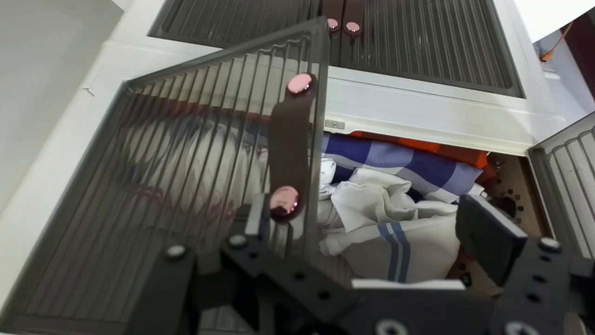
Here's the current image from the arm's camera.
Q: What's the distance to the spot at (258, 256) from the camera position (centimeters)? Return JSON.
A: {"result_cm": 10.7}
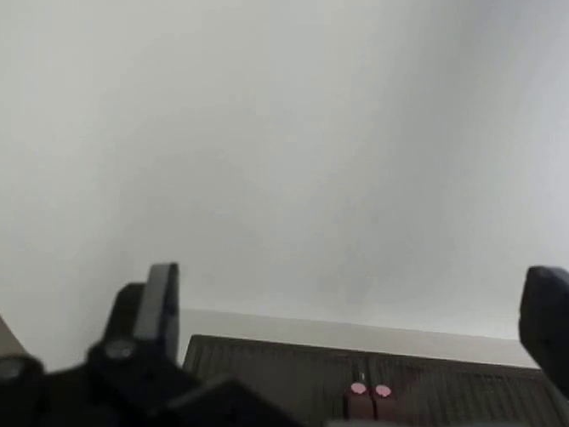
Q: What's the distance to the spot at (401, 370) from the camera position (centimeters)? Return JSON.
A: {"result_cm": 68.0}
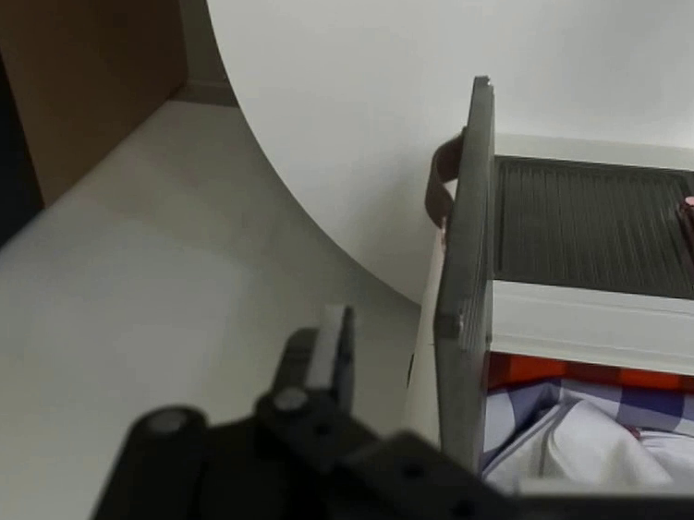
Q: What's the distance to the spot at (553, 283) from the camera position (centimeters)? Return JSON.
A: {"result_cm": 52.3}
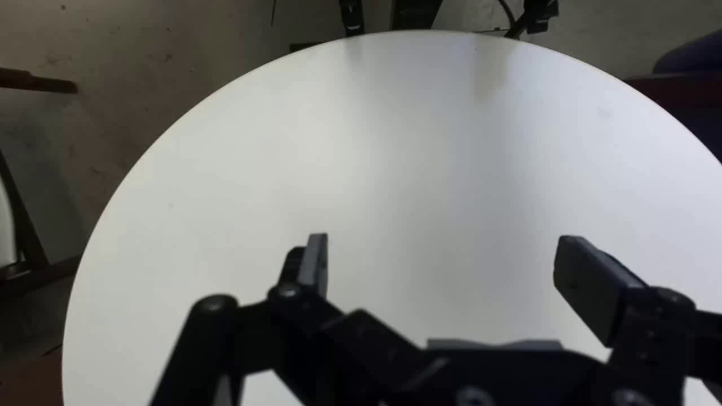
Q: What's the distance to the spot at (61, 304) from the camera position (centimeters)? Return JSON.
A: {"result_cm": 140.9}
